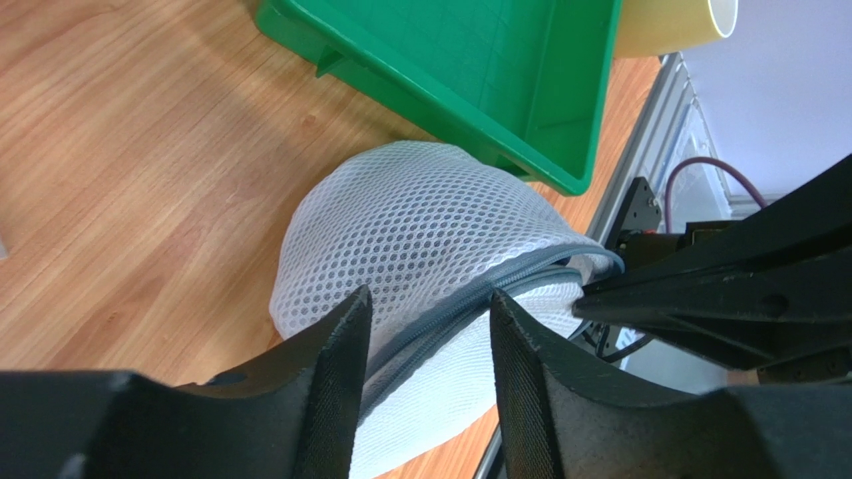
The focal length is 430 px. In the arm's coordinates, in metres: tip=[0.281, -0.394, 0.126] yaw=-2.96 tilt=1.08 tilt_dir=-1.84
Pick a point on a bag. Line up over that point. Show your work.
Bag: at (421, 220)
Spot straight below the gripper: (425, 298)
Gap right in the image ≈ 0.010 m
Gap up in the image ≈ 0.029 m
Image right, in the arm's axes = (cos(yaw), sin(yaw)) = (cos(-2.96), sin(-2.96)) = (-0.984, -0.181)
Image up, in the arm's axes = (-sin(yaw), cos(yaw)) = (0.181, -0.984)
Move = gap right × image right + gap up × image up = 0.010 × (-0.984, -0.181) + 0.029 × (0.181, -0.984) = (-0.005, -0.030) m
Goal = tip + move = (0.281, -0.394) + (-0.005, -0.030) = (0.276, -0.424) m
Distance to move = √((-0.005)² + (-0.030)²) = 0.030 m
Lined up before moving (within 0.02 m)? 0.030 ≥ 0.02, so no
